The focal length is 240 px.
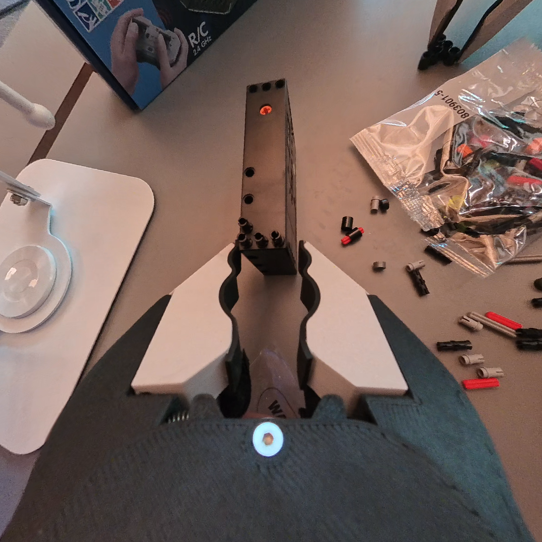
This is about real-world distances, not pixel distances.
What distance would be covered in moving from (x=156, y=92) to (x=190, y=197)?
0.124 meters

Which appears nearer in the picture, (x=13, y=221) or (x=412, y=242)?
(x=412, y=242)

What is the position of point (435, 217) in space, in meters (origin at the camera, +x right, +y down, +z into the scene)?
(0.102, -0.034, 0.152)

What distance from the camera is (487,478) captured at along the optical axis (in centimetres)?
4.7

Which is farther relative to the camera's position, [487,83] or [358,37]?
[358,37]

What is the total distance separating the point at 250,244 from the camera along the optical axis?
120 millimetres

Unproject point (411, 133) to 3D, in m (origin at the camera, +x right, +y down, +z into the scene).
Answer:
(0.096, -0.094, 0.167)

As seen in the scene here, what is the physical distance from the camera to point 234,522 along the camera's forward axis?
0.040 meters

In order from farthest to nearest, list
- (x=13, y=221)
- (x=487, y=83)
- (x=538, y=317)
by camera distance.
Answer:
(x=13, y=221) → (x=487, y=83) → (x=538, y=317)

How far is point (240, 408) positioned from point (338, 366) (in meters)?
0.114

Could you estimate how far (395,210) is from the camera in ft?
0.552

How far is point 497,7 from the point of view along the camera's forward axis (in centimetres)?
15.2

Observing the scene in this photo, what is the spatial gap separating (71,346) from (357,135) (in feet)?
0.881

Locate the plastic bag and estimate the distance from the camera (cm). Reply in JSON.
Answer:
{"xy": [470, 167], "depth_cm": 15.3}

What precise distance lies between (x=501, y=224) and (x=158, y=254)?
0.230 metres

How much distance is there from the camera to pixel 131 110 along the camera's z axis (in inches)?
9.48

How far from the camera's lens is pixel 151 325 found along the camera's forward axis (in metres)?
0.080

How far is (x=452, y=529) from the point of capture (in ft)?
0.128
